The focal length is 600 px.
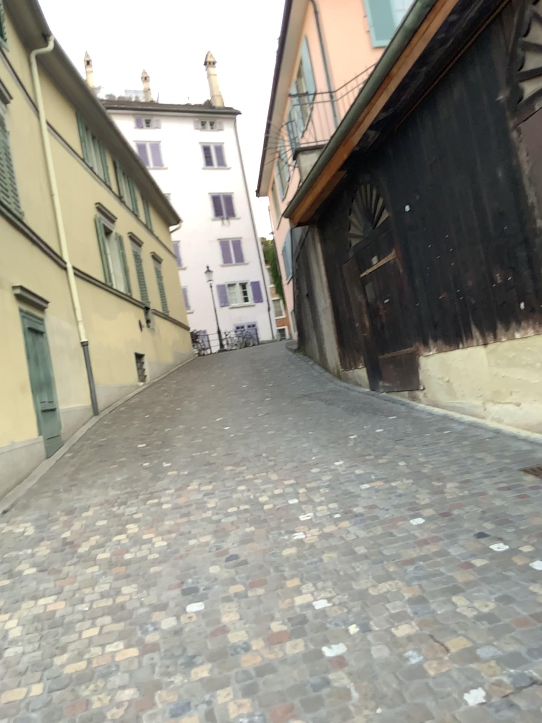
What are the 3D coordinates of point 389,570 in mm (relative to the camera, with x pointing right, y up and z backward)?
(633, -1137, -3236)

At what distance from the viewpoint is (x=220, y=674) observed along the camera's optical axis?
251 centimetres

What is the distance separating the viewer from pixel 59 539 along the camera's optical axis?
455 centimetres

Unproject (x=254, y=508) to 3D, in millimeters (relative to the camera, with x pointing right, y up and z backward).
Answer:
(-137, -1136, -4582)

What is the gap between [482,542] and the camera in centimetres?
339

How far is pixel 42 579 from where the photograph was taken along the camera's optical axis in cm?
382

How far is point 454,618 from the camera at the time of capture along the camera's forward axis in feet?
8.76

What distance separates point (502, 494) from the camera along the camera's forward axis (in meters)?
4.10

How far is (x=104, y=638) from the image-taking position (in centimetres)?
296

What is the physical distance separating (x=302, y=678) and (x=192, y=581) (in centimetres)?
119

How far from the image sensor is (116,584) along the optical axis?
3.57m

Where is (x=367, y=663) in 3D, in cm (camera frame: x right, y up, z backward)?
(39, -124, -244)

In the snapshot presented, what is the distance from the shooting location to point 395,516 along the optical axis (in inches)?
158

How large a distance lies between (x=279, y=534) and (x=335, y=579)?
2.68 ft
